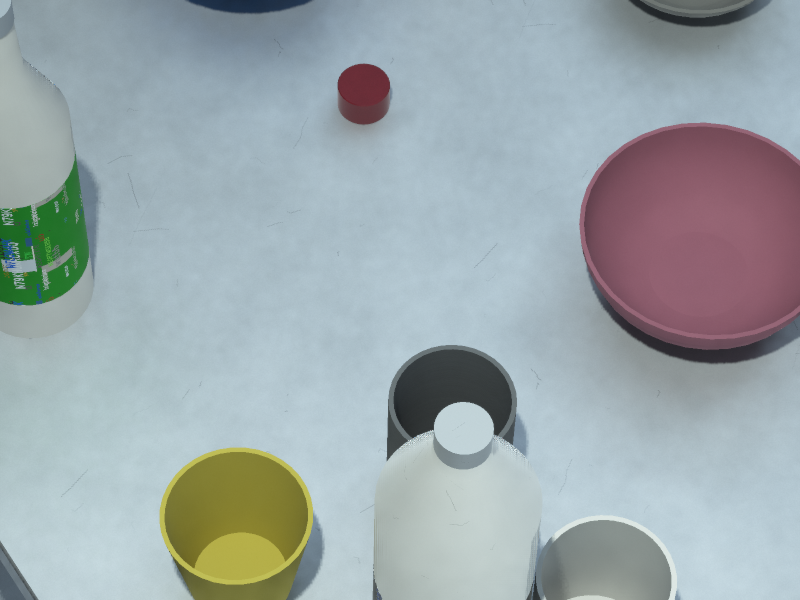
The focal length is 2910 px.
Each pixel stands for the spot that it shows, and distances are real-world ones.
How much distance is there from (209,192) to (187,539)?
26.9 centimetres

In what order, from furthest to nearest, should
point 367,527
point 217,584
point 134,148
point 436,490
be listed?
1. point 134,148
2. point 367,527
3. point 217,584
4. point 436,490

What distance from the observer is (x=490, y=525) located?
4.873 feet

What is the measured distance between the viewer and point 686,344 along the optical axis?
1.790 meters

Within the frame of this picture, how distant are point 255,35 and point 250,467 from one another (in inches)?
14.67

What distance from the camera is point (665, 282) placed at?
1.861m

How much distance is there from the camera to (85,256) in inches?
71.21

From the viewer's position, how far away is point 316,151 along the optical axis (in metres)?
1.914

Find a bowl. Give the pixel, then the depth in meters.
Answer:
(697,235), 1.879 meters

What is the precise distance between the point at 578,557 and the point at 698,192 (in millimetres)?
302

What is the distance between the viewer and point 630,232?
6.140 ft

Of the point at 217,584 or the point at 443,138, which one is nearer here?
the point at 217,584

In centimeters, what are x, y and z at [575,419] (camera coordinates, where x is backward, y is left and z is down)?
(-181.2, -10.9, 7.5)

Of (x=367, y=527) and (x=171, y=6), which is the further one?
(x=171, y=6)

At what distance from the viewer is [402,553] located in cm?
150.2

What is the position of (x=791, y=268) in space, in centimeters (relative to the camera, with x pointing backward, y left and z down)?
(-185.2, -25.0, -2.0)

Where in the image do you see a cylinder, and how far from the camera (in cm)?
[363, 94], 191.1 cm

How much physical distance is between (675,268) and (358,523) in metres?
0.273

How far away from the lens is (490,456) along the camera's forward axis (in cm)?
146.6
